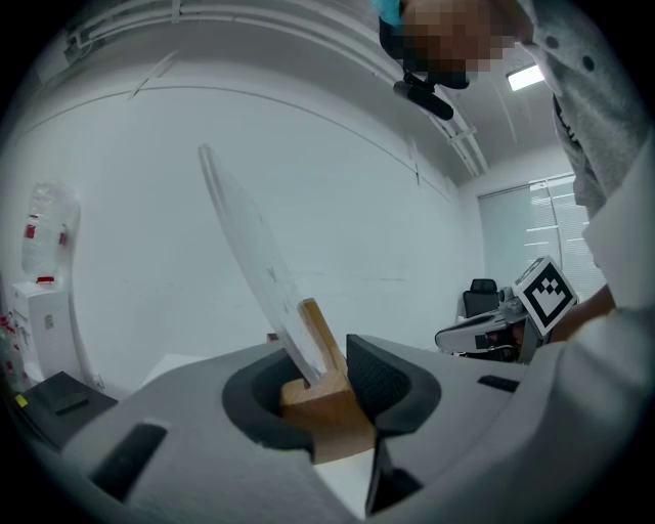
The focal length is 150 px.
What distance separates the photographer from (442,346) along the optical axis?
17.3 centimetres
